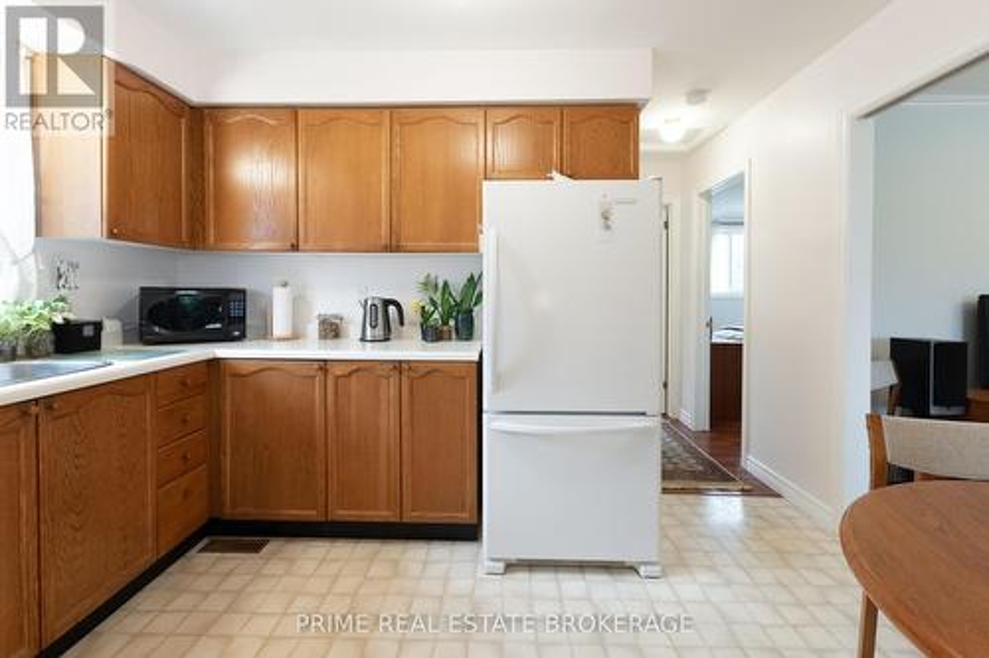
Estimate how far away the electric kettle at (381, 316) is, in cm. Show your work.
Endpoints: (382, 296), (382, 342)
True size ≈ 23.6 cm
Size in pixels = 342 − 296 = 46 px
Focal length ≈ 560 px
Depth = focal length × true size / size in pixels = 560 × 23.6 / 46 = 287.3 cm
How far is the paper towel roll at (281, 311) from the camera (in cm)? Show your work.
Endpoints: (282, 282), (282, 339)
True size ≈ 31.2 cm
Size in pixels = 339 − 282 = 57 px
Depth = focal length × true size / size in pixels = 560 × 31.2 / 57 = 306.5 cm
